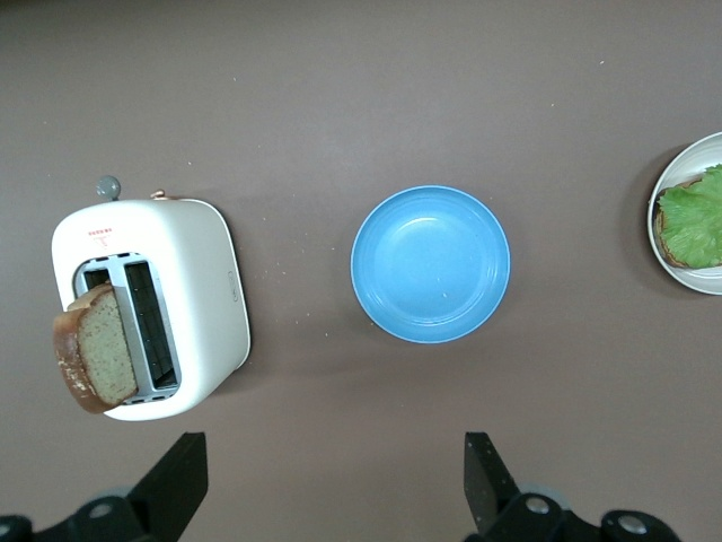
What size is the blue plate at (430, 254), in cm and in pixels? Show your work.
Physical size ≈ 19.8 cm
Edges: (351, 264), (509, 264)
Size in the image = 509 − 351 = 158 px
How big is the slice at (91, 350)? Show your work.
Physical size ≈ 10.3 cm
Edges: (79, 298), (106, 410)
Size in the image = √((106 − 79)² + (410 − 298)²) = 115 px
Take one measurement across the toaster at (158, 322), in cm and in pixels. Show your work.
Physical size ≈ 21.4 cm
Edges: (130, 199), (179, 412)
Size in the image = √((179 − 130)² + (412 − 199)²) = 219 px
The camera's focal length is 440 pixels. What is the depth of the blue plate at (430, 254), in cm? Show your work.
Depth = focal length × physical size ÷ size in the image = 440 × 19.8 ÷ 158 = 55.1 cm
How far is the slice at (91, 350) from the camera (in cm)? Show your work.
Depth = focal length × physical size ÷ size in the image = 440 × 10.3 ÷ 115 = 39.4 cm
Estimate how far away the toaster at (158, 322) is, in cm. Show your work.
Depth = focal length × physical size ÷ size in the image = 440 × 21.4 ÷ 219 = 43.0 cm
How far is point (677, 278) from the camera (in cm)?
53.8
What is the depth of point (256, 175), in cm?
56.2
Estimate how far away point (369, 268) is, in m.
0.563
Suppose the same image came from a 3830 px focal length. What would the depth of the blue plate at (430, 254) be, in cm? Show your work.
Depth = focal length × physical size ÷ size in the image = 3830 × 19.8 ÷ 158 = 480.0 cm
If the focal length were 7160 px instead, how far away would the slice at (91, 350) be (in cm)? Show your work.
Depth = focal length × physical size ÷ size in the image = 7160 × 10.3 ÷ 115 = 641.3 cm
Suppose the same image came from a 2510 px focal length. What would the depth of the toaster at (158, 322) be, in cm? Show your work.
Depth = focal length × physical size ÷ size in the image = 2510 × 21.4 ÷ 219 = 245.3 cm
